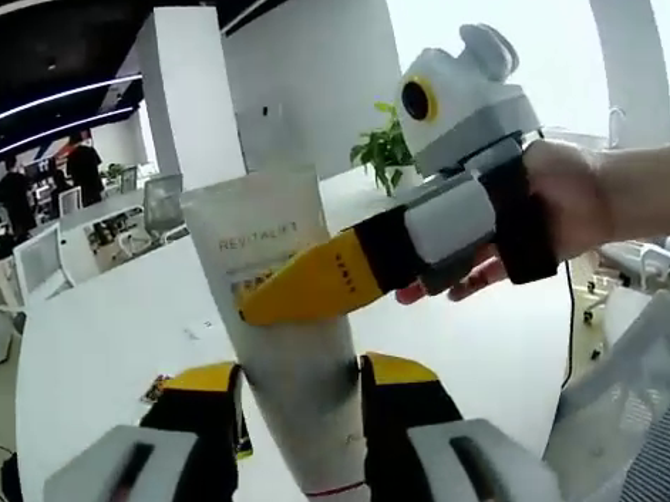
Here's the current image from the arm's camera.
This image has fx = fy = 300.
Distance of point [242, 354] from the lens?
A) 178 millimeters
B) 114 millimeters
B
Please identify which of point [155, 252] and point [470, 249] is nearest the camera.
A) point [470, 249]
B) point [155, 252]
A
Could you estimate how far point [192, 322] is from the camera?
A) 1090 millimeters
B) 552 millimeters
B
